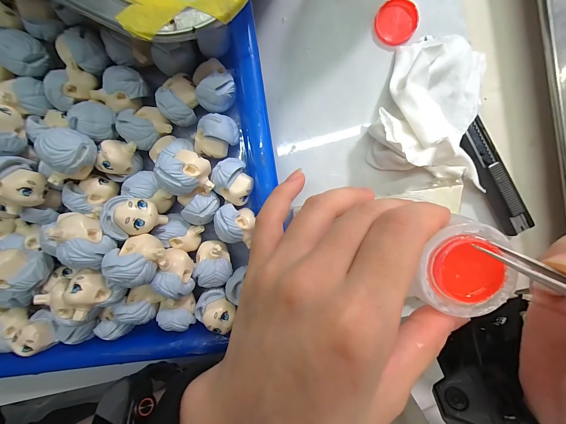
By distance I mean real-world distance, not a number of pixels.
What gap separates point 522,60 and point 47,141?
0.906 ft

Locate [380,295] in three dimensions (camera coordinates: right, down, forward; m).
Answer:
(0.029, 0.025, 0.074)

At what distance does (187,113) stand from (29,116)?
3.67 inches

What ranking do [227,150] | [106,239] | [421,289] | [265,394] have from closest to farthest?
[265,394] → [421,289] → [106,239] → [227,150]

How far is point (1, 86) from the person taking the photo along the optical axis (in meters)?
0.140

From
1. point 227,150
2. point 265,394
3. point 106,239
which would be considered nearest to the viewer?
point 265,394

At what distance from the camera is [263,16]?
0.159 m

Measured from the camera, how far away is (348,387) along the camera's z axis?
0.232 ft

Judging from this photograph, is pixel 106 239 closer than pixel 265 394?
No

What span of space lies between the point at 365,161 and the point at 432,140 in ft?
0.130

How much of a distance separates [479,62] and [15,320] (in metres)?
0.331

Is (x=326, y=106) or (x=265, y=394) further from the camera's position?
(x=326, y=106)

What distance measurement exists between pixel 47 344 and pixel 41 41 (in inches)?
7.17

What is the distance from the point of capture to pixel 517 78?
15.6 cm

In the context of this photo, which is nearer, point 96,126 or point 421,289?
point 421,289

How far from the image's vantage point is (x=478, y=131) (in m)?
0.155

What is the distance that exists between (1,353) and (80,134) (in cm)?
14.5

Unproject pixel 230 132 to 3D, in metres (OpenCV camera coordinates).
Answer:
(-0.030, -0.045, 0.141)

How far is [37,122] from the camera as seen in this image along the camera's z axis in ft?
0.476

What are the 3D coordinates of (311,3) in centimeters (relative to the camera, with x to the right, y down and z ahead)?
(1.8, -13.4, 15.9)

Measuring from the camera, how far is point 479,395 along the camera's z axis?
148 millimetres

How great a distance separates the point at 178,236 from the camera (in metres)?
0.144

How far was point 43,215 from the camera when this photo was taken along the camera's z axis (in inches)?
5.80
